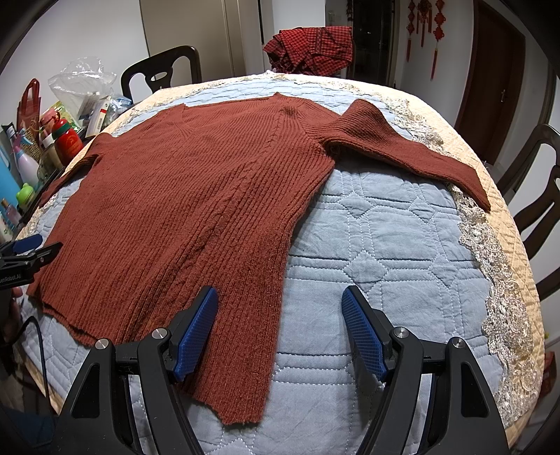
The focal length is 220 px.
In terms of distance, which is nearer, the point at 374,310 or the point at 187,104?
the point at 374,310

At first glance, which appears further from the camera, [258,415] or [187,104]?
[187,104]

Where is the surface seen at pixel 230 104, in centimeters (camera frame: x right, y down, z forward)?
(-8.4, -23.0, 32.2)

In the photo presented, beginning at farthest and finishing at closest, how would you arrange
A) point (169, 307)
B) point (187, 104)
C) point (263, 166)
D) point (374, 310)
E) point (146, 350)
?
point (187, 104) > point (263, 166) > point (169, 307) > point (374, 310) > point (146, 350)

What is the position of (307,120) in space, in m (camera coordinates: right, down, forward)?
(0.036, -0.147, 0.245)

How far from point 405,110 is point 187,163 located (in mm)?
390

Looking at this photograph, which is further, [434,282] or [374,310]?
[434,282]

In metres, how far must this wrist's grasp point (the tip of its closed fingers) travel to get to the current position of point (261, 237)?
0.04

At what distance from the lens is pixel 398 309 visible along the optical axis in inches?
4.43

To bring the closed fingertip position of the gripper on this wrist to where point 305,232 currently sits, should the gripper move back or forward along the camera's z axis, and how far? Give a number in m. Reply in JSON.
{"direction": "forward", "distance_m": 0.022}

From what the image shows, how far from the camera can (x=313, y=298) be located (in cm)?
12.2

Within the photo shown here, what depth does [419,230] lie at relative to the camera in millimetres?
148

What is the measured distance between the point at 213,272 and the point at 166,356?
0.222 feet

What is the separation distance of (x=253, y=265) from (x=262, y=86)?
0.45 m

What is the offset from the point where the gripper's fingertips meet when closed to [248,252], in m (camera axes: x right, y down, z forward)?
(-0.020, -0.026, 0.007)

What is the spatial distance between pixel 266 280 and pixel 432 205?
0.549ft

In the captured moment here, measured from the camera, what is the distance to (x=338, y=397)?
8.5 cm

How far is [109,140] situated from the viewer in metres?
0.28

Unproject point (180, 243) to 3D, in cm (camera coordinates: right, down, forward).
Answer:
(-6.9, 0.5, 14.0)

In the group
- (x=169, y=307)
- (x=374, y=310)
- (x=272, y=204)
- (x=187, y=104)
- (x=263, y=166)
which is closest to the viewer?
(x=374, y=310)

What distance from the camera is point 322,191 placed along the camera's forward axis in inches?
6.98

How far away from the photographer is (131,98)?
701mm

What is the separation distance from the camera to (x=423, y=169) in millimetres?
180

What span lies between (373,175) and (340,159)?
1.52 inches

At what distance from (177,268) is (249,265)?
4.7 cm

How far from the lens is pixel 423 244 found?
0.14 meters

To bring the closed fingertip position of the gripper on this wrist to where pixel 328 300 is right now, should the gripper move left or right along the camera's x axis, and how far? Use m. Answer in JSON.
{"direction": "right", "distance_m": 0.028}
